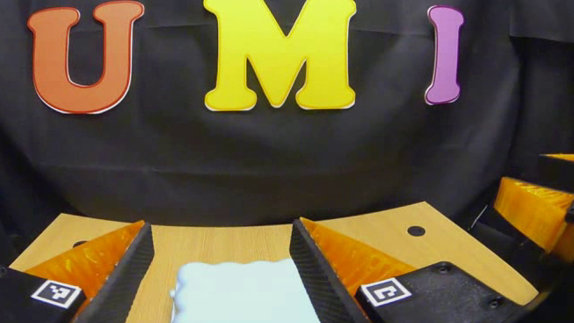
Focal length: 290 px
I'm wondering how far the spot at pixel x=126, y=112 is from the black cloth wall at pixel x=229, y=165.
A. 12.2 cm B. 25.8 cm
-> B
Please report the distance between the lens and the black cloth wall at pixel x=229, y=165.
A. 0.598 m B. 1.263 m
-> A
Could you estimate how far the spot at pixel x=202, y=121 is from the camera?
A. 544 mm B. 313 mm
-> A
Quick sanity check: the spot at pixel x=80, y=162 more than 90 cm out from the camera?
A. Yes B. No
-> B
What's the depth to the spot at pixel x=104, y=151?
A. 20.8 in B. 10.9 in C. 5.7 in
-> A
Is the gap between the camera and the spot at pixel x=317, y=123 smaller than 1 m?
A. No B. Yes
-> B
